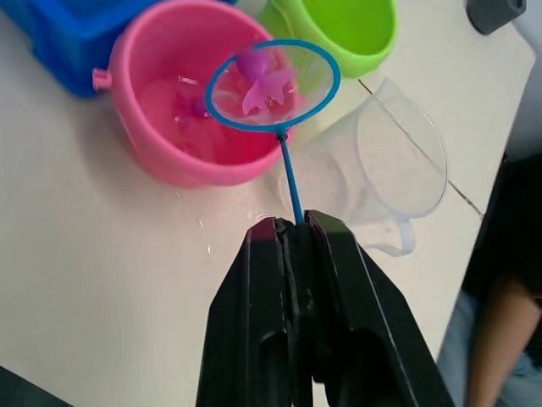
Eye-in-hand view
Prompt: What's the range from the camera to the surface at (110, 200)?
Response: Depth: 23.4 centimetres.

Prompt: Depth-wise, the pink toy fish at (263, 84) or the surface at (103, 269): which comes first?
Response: It looks like the pink toy fish at (263, 84) is nearer.

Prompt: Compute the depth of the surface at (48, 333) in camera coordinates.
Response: The camera is 20.1 centimetres from the surface at (48, 333).

